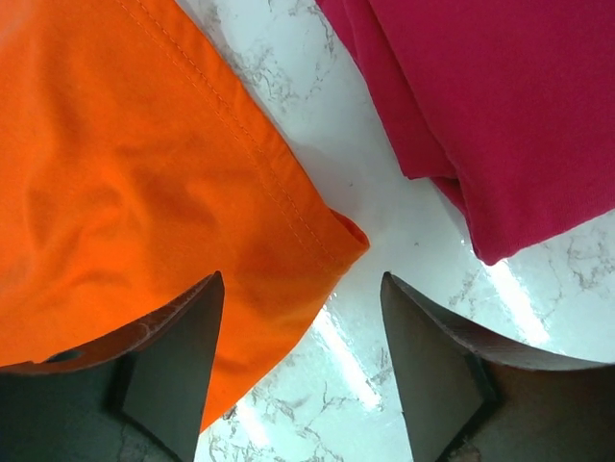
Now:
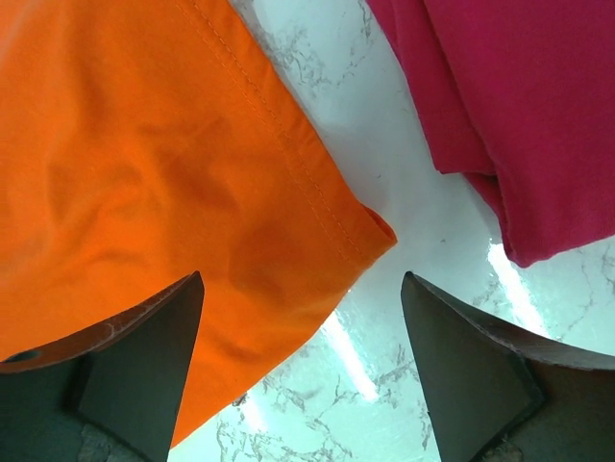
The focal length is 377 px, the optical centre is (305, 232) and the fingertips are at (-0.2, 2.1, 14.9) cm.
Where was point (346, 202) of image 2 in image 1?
[318, 211]
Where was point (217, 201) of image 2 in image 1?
[195, 217]
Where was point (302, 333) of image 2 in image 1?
[286, 342]
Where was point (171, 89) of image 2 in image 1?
[145, 111]
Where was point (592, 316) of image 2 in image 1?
[563, 308]
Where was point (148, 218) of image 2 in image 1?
[129, 237]
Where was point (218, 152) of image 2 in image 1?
[194, 169]
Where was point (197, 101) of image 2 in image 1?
[171, 121]
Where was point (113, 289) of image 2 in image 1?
[99, 310]
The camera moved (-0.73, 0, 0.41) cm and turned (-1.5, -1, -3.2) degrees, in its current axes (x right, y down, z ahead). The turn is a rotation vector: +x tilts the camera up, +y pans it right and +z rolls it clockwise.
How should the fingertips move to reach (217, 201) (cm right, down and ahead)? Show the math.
Match in image 1: (195, 217)
Lens distortion: small
Without the rotation = (195, 217) rotated by (1.5, 1, 3.2) degrees = (203, 201)
Shift in x = 203 - 217 = -14 px
Pixels from centre = 203 - 305 = -102 px
Depth = (focal length * move right - pixels from centre * move ahead) / shift = (377 * (-0.73) - (-102) * 0.41) / (-14) = (-275.21 - (-41.82)) / (-14) = -233.39 / (-14) = 16.7 cm
Right of the camera = (x - centre x) * depth / focal length = (217 - 305) * 16.7 / 377 = -3.9 cm
Down from the camera = (y - centre y) * depth / focal length = (201 - 232) * 16.7 / 377 = -1.4 cm
From the fingertips = (right, down, depth) - fingertips = (-3.9, -1.4, 16.7) - (-0.2, 2.1, 14.9) = (-3.7, -3.5, 1.8) cm
Between the fingers? no
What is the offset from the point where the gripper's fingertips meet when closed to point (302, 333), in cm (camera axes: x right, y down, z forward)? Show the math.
Match in image 1: (286, 342)
Lens distortion: small
Without the rotation = (286, 342) rotated by (1.5, 1, 3.2) degrees = (287, 330)
Shift in x = 287 - 302 = -15 px
Pixels from centre = 287 - 305 = -18 px
Depth = (focal length * move right - pixels from centre * move ahead) / shift = (377 * (-0.73) - (-18) * 0.41) / (-15) = (-275.21 - (-7.38)) / (-15) = -267.83 / (-15) = 17.9 cm
Right of the camera = (x - centre x) * depth / focal length = (302 - 305) * 17.9 / 377 = -0.1 cm
Down from the camera = (y - centre y) * depth / focal length = (333 - 232) * 17.9 / 377 = 4.8 cm
From the fingertips = (right, down, depth) - fingertips = (-0.1, 4.8, 17.9) - (-0.2, 2.1, 14.9) = (0.1, 2.7, 3.0) cm
Between the fingers? no
